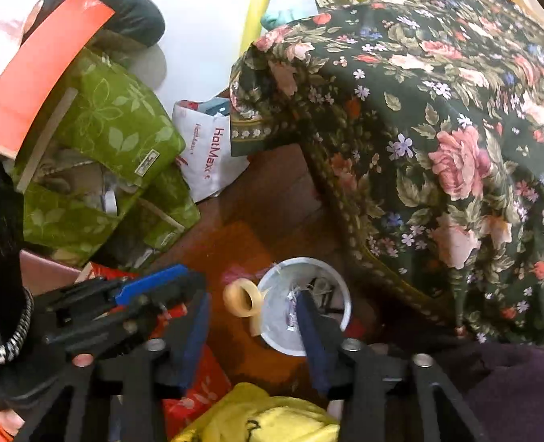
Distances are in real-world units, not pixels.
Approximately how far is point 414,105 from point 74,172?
1.721ft

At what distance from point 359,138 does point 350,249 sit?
0.142 meters

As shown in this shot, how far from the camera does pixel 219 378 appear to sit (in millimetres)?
554

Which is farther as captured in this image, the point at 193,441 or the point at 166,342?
the point at 193,441

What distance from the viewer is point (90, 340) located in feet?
0.265

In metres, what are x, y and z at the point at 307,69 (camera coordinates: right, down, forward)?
(0.041, -0.164, 0.231)

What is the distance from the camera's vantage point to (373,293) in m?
0.559

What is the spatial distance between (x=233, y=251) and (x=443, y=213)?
2.004 feet

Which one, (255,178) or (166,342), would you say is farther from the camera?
(255,178)

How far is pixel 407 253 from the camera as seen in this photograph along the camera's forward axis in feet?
0.762

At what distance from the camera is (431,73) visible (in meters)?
0.163

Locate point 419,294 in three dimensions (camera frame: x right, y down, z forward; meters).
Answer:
(0.182, 0.085, 0.253)

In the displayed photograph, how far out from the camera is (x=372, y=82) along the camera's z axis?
0.599 ft

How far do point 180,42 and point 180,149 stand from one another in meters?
0.501

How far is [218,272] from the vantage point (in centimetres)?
71.3

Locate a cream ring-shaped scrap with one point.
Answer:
[243, 297]

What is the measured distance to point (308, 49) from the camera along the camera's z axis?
0.729 feet

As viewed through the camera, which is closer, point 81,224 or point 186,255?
point 81,224
